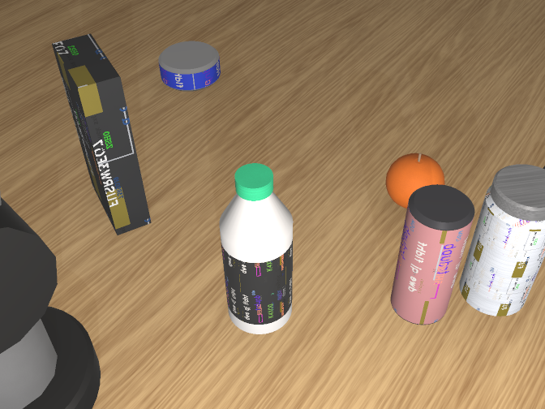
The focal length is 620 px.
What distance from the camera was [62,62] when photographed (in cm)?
57.7

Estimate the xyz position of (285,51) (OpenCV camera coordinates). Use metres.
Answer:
(0.020, -0.231, 0.944)

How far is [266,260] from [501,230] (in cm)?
19.5

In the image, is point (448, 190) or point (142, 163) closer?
point (448, 190)

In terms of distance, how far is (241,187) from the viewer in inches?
18.76

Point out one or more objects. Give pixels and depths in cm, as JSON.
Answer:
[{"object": "jar", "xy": [512, 238], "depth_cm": 51.3}, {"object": "can", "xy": [189, 66], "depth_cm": 85.2}, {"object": "bottle", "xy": [257, 252], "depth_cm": 49.9}]

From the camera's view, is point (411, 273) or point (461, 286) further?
point (461, 286)

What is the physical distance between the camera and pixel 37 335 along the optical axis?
1.561 ft

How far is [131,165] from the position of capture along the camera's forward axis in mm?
621

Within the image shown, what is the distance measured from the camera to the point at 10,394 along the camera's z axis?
471 millimetres

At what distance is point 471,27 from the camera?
0.987m

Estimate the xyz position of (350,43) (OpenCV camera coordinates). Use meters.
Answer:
(0.120, -0.247, 0.958)

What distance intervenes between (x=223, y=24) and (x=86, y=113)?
50.1cm

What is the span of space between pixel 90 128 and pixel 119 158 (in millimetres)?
48

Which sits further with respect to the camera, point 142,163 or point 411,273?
point 142,163

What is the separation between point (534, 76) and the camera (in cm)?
88.3

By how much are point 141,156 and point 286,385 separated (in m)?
0.359

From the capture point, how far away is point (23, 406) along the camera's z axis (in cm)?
48.8
